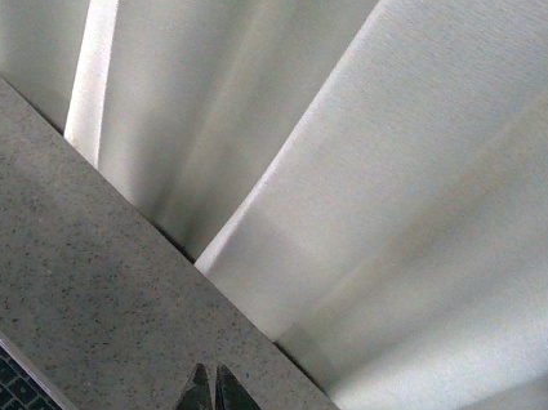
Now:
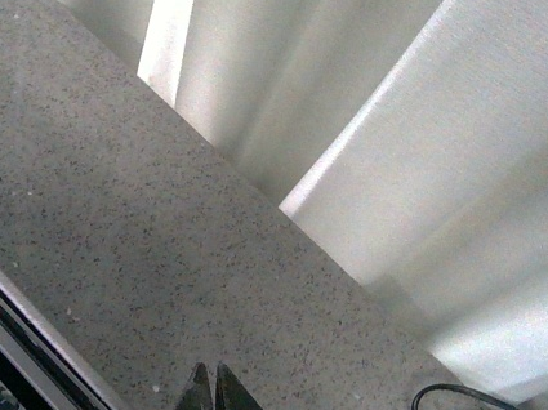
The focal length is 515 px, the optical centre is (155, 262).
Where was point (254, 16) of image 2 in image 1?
[162, 95]
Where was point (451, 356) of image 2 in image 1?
[349, 405]
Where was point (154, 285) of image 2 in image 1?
[70, 344]
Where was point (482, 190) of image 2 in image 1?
[361, 259]
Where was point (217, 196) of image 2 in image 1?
[135, 255]
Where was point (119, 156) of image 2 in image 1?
[41, 217]
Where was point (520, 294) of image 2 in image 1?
[400, 350]
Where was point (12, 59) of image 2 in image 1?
out of view
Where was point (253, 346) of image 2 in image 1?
[164, 400]
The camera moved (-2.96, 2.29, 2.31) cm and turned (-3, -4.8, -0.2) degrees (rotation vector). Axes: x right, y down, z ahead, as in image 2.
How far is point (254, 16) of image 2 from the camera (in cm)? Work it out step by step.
Same point in image 1: (162, 95)
Lens distortion: small
Corrected for the turn = (162, 95) rotated by (3, 4.8, 0.2) degrees = (206, 64)
Shift in x = 206 - 254 = -48 px
Pixels from centre = 206 - 155 = 51 px
Depth = (focal length · move right - pixels from centre · move ahead) / shift = (515 · (-2.96) - 51 · 2.31) / (-48) = (-1524.4 - 117.81) / (-48) = -1642.21 / (-48) = 34.2 cm
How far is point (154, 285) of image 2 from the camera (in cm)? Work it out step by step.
Same point in image 1: (70, 344)
Lens distortion: small
Corrected for the turn = (70, 344) rotated by (3, 4.8, 0.2) degrees = (114, 316)
Shift in x = 114 - 154 = -40 px
Pixels from centre = 114 - 155 = -41 px
Depth = (focal length · move right - pixels from centre · move ahead) / shift = (515 · (-2.96) - (-41) · 2.31) / (-40) = (-1524.4 - (-94.71)) / (-40) = -1429.69 / (-40) = 35.7 cm
